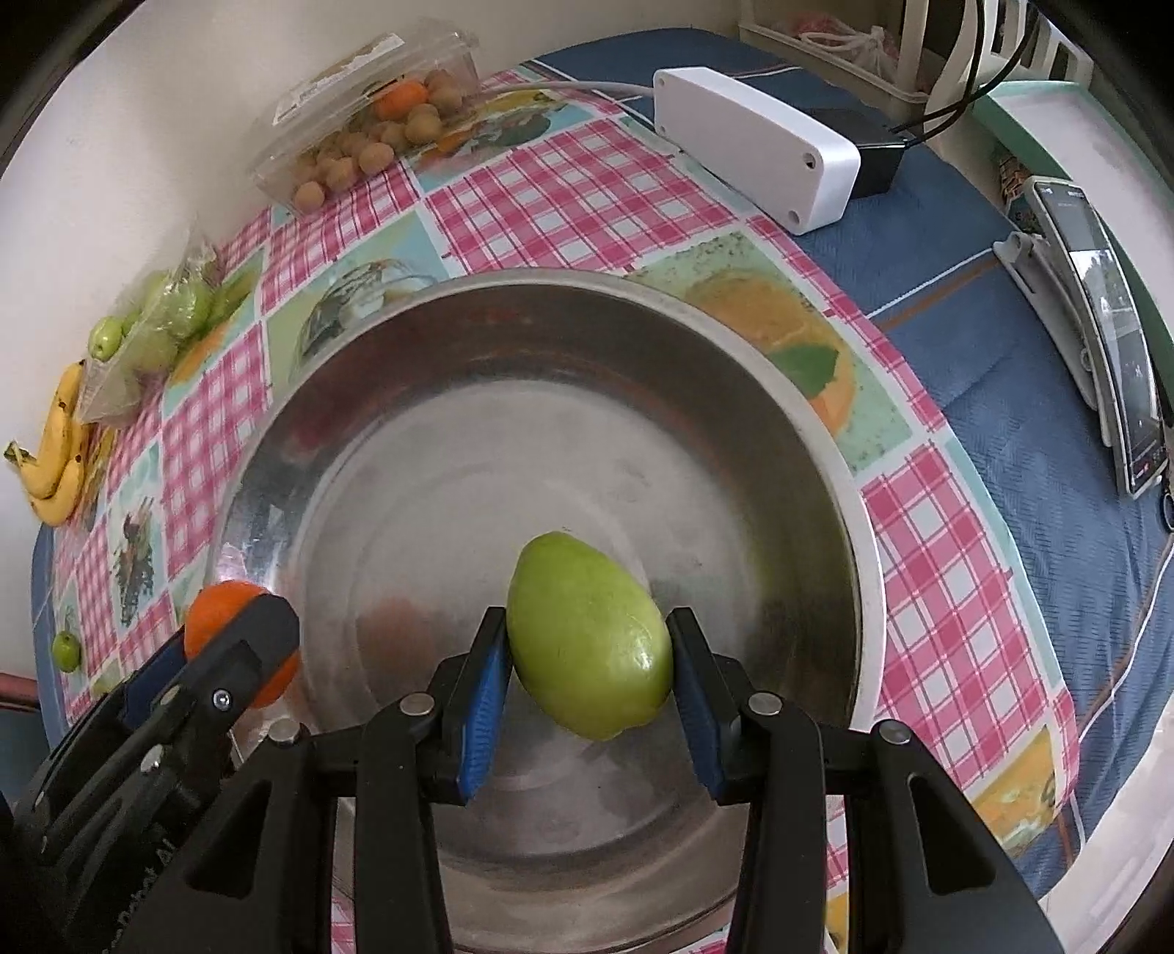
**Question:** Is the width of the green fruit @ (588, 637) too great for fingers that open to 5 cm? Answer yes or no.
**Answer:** no

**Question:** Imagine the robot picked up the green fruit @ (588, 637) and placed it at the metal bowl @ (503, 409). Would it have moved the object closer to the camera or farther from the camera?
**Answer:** farther

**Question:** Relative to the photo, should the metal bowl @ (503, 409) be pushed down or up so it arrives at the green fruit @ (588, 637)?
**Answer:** down

